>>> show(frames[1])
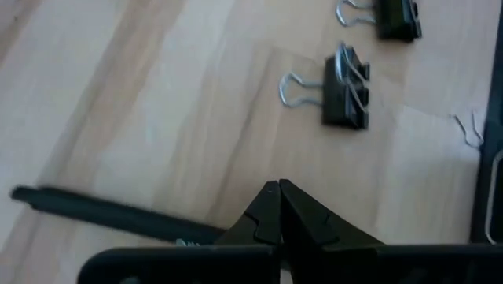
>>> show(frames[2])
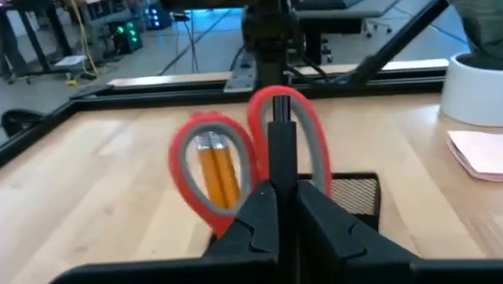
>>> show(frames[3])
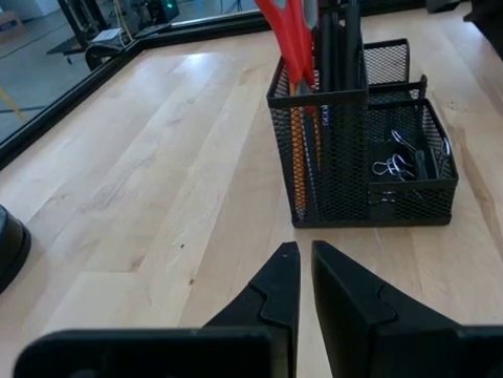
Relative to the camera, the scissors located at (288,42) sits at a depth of 9 inches.
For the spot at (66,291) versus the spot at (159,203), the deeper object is the spot at (159,203).
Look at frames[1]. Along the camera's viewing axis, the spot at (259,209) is 3 inches out.
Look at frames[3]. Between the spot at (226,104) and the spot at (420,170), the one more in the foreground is the spot at (420,170).
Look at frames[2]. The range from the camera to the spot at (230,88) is 21 inches.
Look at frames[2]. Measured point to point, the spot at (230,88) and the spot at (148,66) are 134 inches apart.
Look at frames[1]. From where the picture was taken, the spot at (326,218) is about 3 inches away.
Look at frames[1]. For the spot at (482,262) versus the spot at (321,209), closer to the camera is the spot at (482,262).
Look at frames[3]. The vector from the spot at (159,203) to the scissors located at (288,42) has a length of 7 inches.
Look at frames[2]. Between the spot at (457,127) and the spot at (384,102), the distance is 4 inches.
